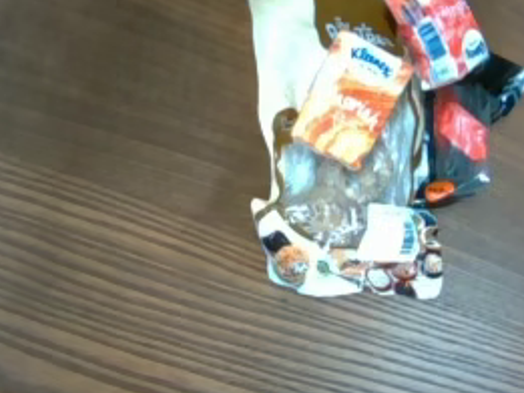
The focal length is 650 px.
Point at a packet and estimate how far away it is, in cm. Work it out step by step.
Location: (438, 33)
Edge pixels: (404, 43), (470, 12)
Size in the image = sqrt((470 - 404)^2 + (43 - 12)^2) = 73 px
True size ≈ 4.9 cm
Distance from the camera = focal length * true size / size in the image = 650 * 4.9 / 73 = 43.6 cm
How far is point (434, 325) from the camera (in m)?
0.490
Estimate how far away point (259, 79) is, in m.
0.433
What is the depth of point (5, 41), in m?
0.387
